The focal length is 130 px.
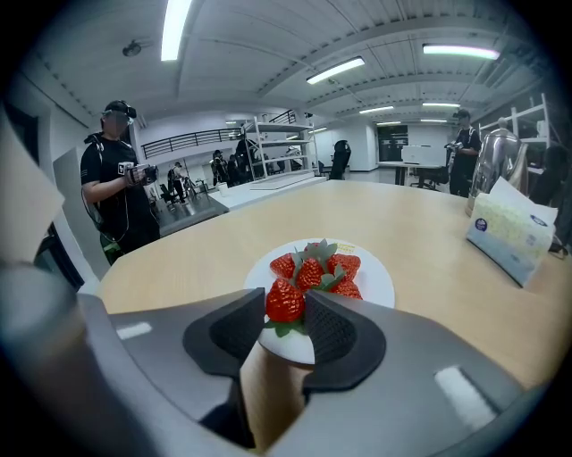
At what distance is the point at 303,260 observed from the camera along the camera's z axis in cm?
13.3

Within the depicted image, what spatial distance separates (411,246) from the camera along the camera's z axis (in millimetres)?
148

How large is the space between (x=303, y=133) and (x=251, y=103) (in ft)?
5.677

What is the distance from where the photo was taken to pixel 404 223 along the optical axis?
0.201 metres

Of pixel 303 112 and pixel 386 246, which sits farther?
pixel 303 112

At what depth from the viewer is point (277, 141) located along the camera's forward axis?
277.5 cm

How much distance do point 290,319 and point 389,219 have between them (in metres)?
0.252

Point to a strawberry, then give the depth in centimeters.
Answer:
[284, 300], 9.5 centimeters

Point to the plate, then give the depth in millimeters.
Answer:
[382,284], 104 millimeters

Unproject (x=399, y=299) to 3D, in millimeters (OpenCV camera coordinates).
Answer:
(104, 71, 94)

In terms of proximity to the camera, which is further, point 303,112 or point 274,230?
point 303,112

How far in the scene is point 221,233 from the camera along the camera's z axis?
0.992 ft

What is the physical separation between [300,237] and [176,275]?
221 mm

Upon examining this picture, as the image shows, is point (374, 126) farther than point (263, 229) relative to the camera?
Yes

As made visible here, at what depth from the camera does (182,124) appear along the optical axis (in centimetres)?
398.3

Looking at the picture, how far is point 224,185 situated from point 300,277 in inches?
29.17

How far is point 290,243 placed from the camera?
0.192 meters

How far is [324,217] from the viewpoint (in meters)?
0.285

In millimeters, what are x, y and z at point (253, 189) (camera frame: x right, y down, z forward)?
(-198, -203, 775)
